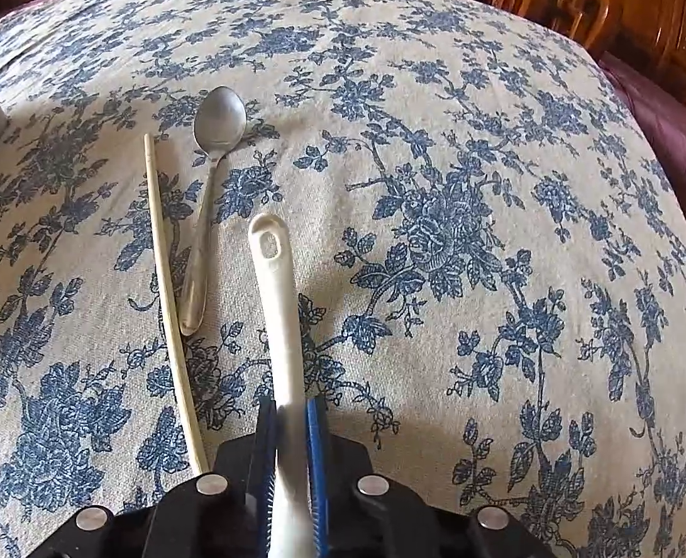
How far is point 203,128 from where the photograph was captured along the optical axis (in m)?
0.186

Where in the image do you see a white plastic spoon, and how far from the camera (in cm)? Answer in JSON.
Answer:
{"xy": [277, 294], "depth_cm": 13.3}

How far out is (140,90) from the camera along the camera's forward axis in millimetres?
221

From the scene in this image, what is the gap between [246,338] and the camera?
137 mm

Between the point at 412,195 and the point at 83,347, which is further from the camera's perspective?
the point at 412,195

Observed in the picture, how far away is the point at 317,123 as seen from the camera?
0.207m

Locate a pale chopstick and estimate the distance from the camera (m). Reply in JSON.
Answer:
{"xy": [167, 281], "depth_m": 0.142}

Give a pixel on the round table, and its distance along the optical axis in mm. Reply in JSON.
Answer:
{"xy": [481, 173], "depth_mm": 201}

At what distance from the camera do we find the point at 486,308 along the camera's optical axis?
0.509ft

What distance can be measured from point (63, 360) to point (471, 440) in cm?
16.0

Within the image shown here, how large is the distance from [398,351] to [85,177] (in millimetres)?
183

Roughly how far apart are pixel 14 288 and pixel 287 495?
156 millimetres

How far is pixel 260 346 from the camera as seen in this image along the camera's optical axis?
0.135 m

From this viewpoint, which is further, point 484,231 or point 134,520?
point 484,231

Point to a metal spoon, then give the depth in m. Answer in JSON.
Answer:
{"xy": [208, 185], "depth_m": 0.174}

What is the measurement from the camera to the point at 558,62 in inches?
13.25

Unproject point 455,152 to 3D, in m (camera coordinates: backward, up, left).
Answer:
(-0.206, 0.072, -0.065)

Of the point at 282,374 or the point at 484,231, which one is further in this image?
the point at 484,231

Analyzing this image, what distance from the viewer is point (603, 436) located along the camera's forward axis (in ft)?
0.427

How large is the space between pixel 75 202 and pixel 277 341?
0.447 ft

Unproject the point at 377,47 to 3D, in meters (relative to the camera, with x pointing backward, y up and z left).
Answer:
(-0.274, 0.188, -0.034)
